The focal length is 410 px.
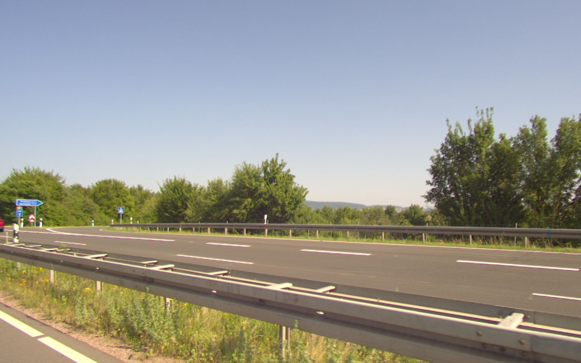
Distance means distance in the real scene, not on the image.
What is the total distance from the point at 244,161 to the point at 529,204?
19.7 metres

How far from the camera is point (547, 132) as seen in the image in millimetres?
18597

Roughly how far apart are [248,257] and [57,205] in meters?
64.1

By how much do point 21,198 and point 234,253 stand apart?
5418 cm

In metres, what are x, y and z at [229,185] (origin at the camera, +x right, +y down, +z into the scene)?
(-5.60, 0.35, 37.21)

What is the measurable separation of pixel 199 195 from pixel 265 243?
2479 cm

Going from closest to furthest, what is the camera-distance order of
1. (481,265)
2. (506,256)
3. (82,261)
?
(82,261), (481,265), (506,256)

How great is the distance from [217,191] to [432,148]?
1950cm

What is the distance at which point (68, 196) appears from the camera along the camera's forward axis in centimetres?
7135

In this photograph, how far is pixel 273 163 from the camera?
105 feet

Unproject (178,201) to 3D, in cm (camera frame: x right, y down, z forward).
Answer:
(-1136, 200, 4129)

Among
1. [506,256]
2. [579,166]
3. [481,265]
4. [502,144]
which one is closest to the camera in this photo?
[481,265]

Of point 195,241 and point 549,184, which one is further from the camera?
point 195,241

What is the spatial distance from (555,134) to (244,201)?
20930 millimetres

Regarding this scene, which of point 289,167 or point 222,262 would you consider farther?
point 289,167

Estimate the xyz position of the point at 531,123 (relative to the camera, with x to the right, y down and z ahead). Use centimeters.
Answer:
(1146, -268, 1936)

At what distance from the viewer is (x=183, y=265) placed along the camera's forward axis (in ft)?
40.2

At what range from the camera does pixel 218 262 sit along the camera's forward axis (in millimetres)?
12546

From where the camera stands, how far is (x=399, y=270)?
10443 mm

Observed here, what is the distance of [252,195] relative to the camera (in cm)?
3238

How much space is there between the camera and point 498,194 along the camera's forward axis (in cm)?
2187

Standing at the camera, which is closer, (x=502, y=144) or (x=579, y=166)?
(x=579, y=166)

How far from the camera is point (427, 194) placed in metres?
21.6
